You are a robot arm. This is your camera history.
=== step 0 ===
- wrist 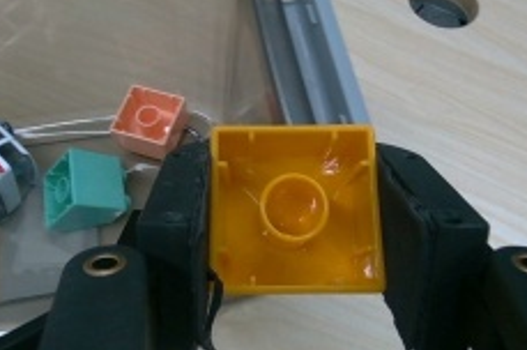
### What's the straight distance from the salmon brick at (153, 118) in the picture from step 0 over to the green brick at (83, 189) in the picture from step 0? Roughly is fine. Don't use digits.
Fifty-seven millimetres.

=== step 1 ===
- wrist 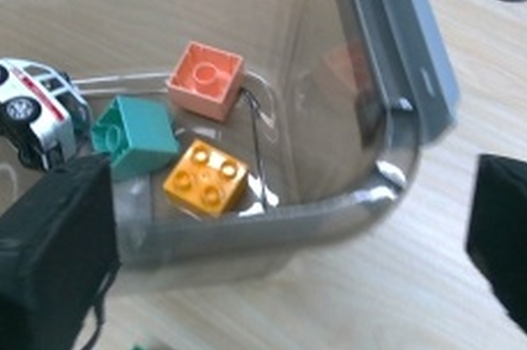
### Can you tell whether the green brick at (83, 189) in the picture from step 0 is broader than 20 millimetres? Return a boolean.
True

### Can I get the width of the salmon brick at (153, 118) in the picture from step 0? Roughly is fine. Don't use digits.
Thirty-six millimetres.

